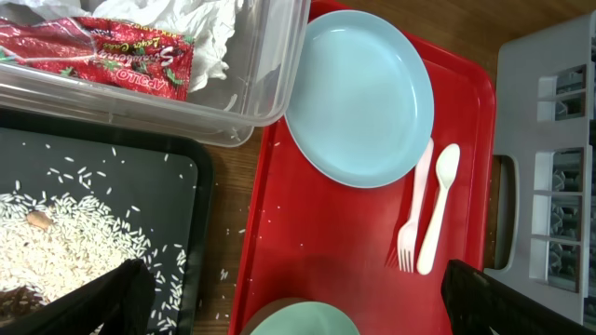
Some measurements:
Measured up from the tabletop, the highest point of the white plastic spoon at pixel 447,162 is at 1.5 cm.
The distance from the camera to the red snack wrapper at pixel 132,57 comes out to 22.0 cm.
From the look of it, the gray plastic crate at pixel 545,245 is 34.5 cm from the camera.
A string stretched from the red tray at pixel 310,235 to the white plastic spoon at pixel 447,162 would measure 19.2 cm.
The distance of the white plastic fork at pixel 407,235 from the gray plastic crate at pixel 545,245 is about 16.3 cm.
